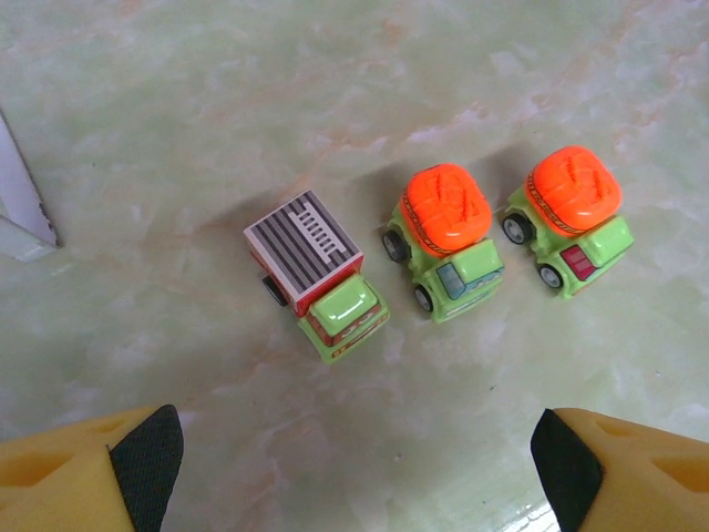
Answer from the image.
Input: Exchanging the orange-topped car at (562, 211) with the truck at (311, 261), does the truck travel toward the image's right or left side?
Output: Right.
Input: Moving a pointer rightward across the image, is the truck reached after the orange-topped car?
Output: No.
